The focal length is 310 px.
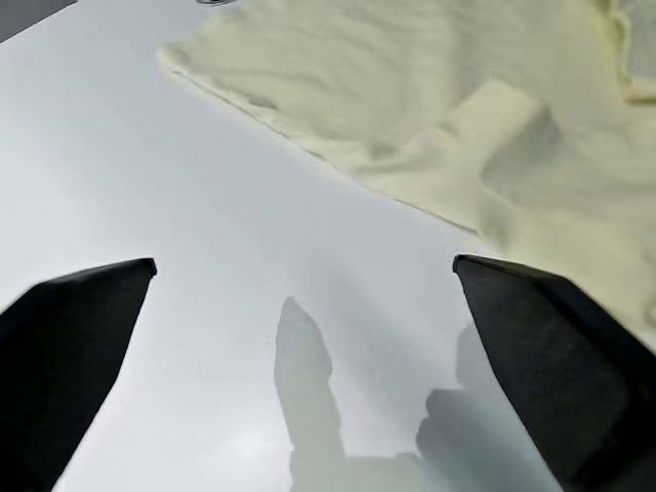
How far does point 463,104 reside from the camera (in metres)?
0.20

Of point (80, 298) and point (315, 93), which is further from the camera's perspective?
point (315, 93)

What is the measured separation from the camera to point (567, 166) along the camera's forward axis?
0.568 ft

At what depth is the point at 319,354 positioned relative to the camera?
0.14 metres

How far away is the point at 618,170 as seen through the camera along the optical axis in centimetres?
16.8

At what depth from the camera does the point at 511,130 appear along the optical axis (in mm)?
183

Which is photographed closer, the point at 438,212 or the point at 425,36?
the point at 438,212

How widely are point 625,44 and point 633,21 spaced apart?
33 mm

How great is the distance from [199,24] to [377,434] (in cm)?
37.9

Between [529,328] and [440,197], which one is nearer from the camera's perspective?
[529,328]

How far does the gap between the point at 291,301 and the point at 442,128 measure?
0.14 m

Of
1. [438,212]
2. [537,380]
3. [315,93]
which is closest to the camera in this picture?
[537,380]

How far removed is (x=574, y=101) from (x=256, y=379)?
0.24 m

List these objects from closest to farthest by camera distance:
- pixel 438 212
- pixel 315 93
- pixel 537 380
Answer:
1. pixel 537 380
2. pixel 438 212
3. pixel 315 93

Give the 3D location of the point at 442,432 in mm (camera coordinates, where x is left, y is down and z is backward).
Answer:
(-45, 68, -123)

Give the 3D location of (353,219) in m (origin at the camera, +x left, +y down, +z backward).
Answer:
(-0.014, -0.023, -0.176)

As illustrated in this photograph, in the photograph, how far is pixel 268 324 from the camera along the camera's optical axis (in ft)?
0.51

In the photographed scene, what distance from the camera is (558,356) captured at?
0.06 m

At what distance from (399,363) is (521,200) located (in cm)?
11.0

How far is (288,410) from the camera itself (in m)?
0.13

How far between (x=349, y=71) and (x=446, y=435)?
246 mm

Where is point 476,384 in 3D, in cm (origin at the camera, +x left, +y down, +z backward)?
(-6.1, 5.1, -12.8)

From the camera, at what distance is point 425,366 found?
0.14 meters
